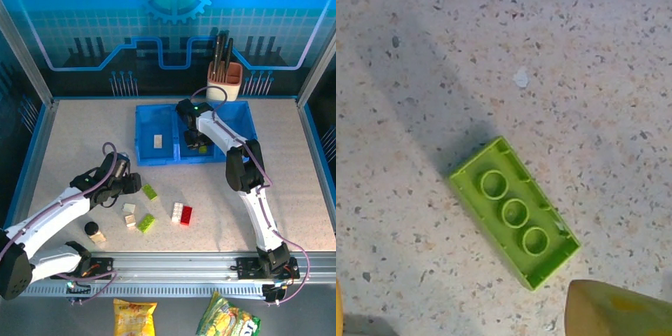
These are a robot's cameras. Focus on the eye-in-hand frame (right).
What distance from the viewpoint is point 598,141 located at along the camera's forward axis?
239 mm

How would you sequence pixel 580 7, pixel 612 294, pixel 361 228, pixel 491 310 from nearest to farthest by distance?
pixel 612 294
pixel 361 228
pixel 491 310
pixel 580 7

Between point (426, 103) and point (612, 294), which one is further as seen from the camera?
point (426, 103)

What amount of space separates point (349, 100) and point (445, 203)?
6.3 cm

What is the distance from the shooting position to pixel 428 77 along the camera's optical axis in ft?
0.681

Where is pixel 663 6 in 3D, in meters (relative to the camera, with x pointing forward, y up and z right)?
(0.257, 0.089, 0.087)

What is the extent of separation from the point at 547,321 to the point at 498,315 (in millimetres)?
25

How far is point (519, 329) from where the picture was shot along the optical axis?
8.64 inches

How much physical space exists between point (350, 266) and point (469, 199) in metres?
0.059

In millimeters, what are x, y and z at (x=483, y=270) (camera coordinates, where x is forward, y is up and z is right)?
(214, -47, -10)

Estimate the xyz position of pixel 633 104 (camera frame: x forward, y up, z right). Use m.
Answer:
(0.247, 0.033, 0.067)

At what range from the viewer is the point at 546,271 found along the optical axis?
0.692 feet

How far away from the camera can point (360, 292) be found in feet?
0.635

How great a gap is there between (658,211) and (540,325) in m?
0.085

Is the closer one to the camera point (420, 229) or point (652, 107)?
point (420, 229)

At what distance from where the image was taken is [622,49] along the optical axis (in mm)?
246

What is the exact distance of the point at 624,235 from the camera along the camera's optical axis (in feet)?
0.793

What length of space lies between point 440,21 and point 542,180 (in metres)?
0.090

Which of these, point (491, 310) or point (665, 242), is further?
point (665, 242)

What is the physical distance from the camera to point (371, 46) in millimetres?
198

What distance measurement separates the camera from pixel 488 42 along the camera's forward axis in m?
0.219

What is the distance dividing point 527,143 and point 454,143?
0.120 feet

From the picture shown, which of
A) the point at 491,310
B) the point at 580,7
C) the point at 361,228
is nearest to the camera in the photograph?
the point at 361,228
